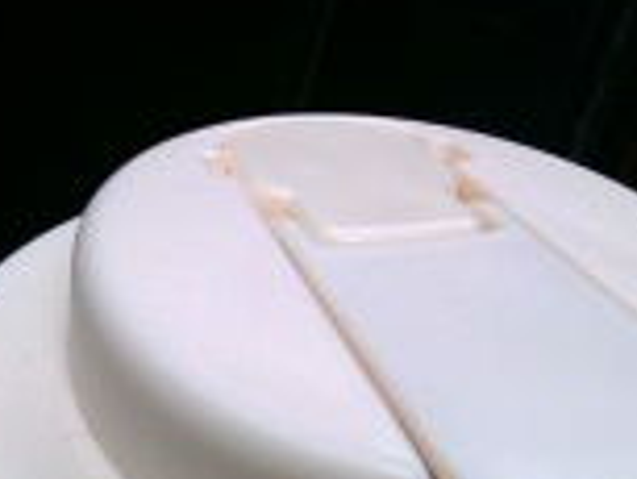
Input: Pixel column 439, row 143 and pixel column 435, row 93: distance, in metres? Digits only.
Output: 1.56
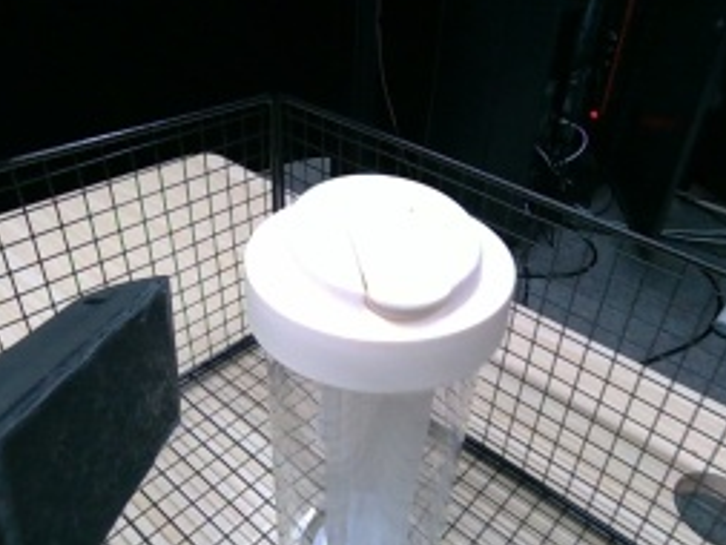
Input: Pixel column 543, row 58 and pixel column 331, row 253: distance, in metres? Digits only.
Output: 1.45
